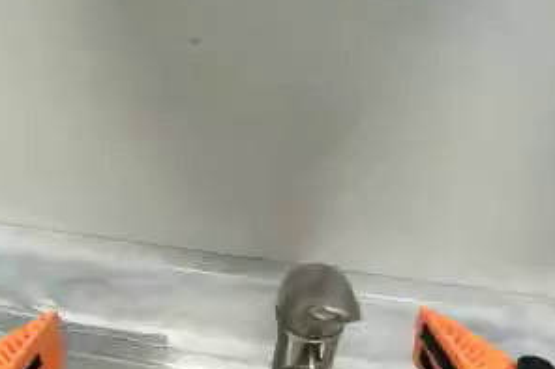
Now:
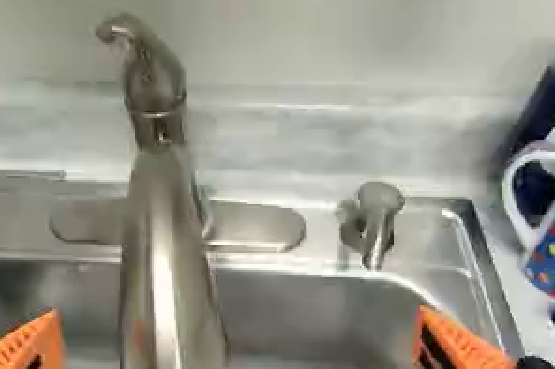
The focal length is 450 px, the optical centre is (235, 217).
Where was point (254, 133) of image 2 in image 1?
[386, 326]
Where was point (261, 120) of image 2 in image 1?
[398, 315]
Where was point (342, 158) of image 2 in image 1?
hidden
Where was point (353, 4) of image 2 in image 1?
[525, 217]
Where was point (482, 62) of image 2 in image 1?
out of view
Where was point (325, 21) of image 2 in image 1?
[489, 228]
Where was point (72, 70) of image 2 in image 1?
[197, 242]
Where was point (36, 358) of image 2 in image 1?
on the gripper
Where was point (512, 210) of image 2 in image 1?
out of view
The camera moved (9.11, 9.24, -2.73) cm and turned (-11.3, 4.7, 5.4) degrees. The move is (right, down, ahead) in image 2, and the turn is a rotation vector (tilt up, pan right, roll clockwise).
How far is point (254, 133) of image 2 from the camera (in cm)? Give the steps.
Match in image 1: (386, 326)
Lens distortion: small
Corrected for the turn = (386, 326) rotated by (11.3, -4.7, -5.4) degrees = (348, 222)
Disparity in x = 348 - 254 = 94 px
Pixels from centre = 348 - 235 = 113 px
Depth = (focal length * move right - pixels from centre * move ahead) / disparity = (450 * 9.11 - 113 * (-2.73)) / 94 = (4099.5 - (-308.49)) / 94 = 4407.99 / 94 = 46.9 cm
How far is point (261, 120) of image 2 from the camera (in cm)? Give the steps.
Match in image 1: (398, 315)
Lens distortion: small
Corrected for the turn = (398, 315) rotated by (11.3, -4.7, -5.4) degrees = (359, 210)
Disparity in x = 359 - 261 = 98 px
Pixels from centre = 359 - 235 = 124 px
Depth = (focal length * move right - pixels from centre * move ahead) / disparity = (450 * 9.11 - 124 * (-2.73)) / 98 = (4099.5 - (-338.52)) / 98 = 4438.02 / 98 = 45.3 cm
